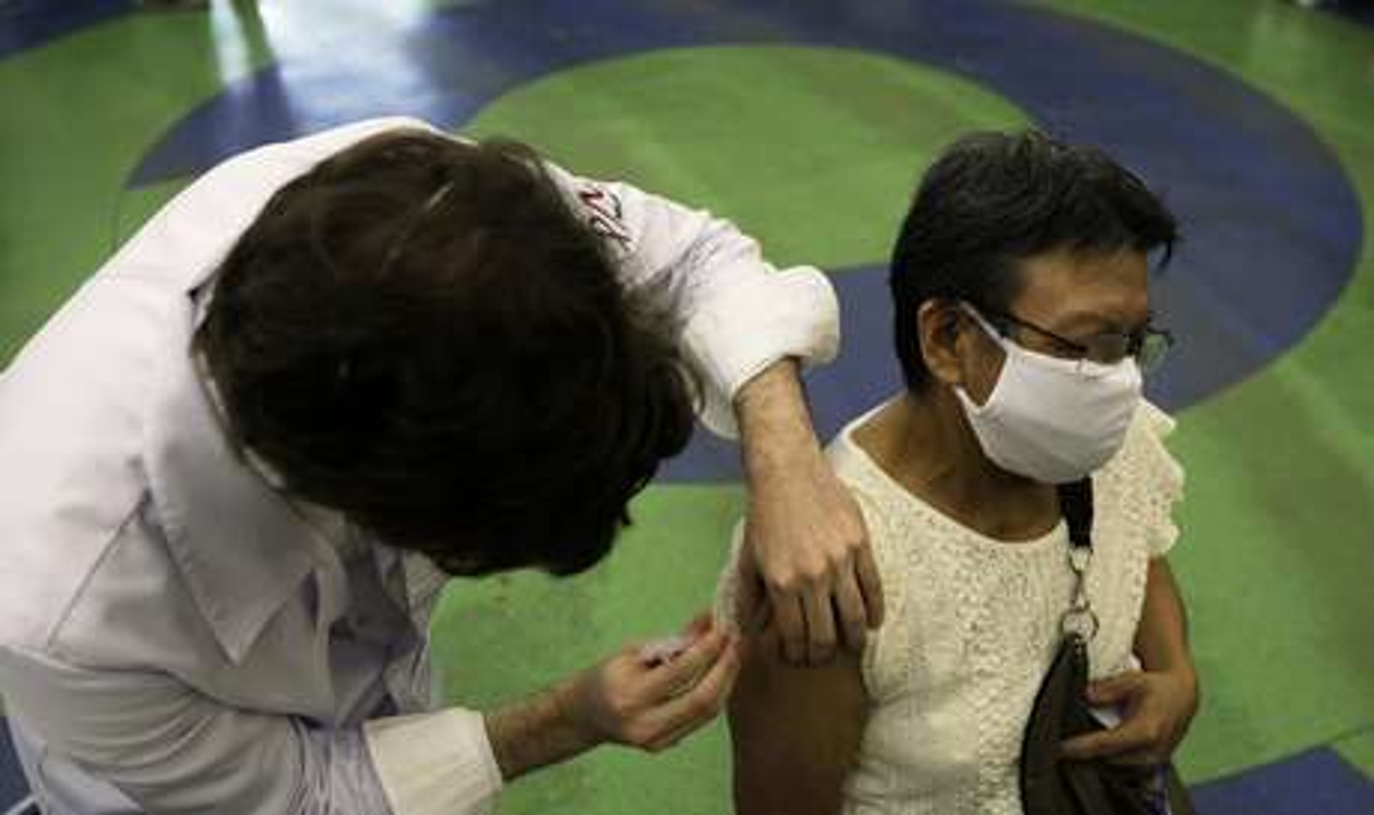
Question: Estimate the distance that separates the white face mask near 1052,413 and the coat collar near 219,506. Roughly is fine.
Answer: 0.5 metres

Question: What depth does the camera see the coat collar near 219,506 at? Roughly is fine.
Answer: 1.1 metres

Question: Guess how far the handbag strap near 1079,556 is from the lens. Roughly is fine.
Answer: 1.4 metres

